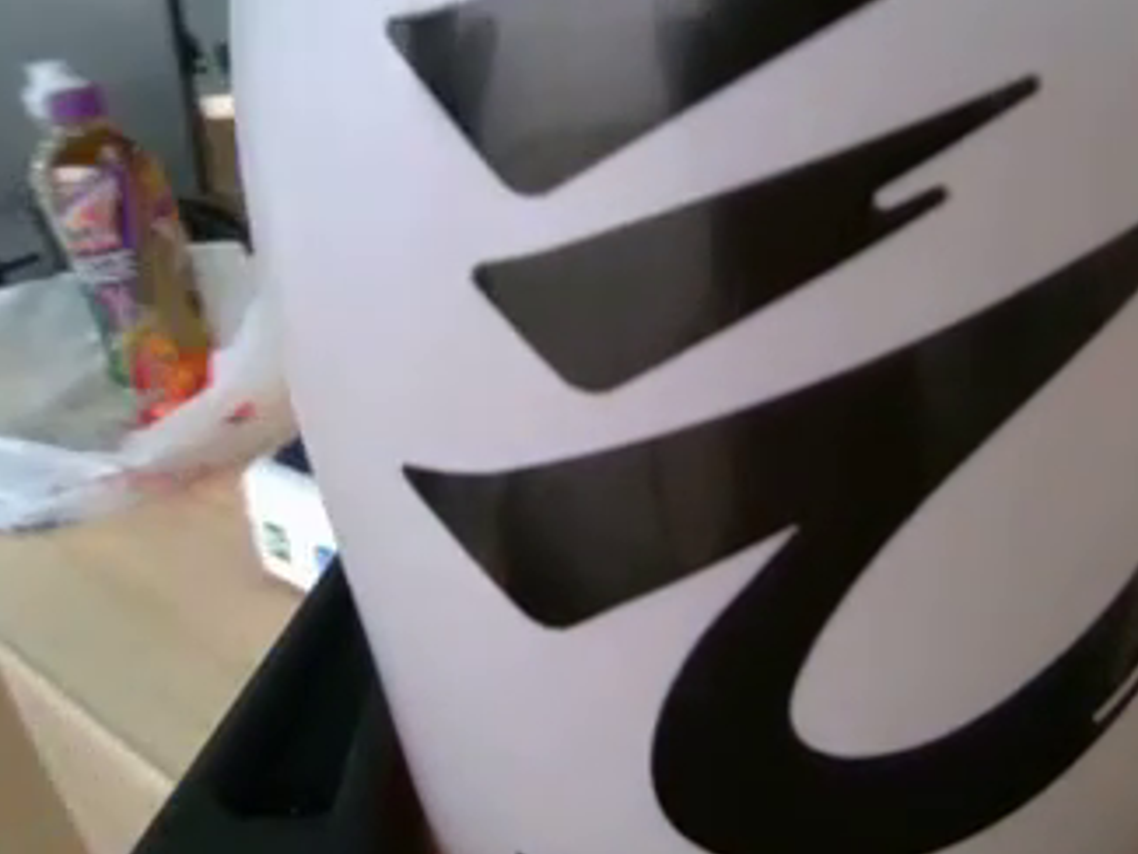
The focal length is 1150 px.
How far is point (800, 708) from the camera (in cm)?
6.5
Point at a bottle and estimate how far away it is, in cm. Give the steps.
Pixel: (96, 176)
Endpoints: (67, 253), (173, 208)
Size in the image = √((173 − 67)² + (253 − 208)²) = 115 px
Physical size ≈ 6.8 cm
Distance from the camera = focal length × physical size / size in the image = 1150 × 6.8 / 115 = 68.0 cm
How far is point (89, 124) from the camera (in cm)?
67.8
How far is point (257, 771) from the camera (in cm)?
8.5
